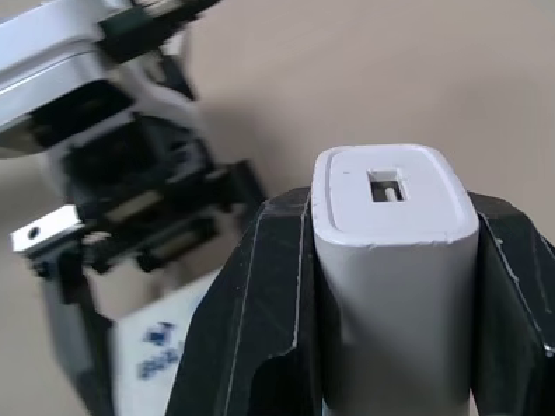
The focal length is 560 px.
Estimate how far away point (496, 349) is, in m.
0.067
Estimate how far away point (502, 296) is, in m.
0.066
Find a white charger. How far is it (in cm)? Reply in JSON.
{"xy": [394, 217], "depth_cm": 7.3}
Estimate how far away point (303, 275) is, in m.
0.066
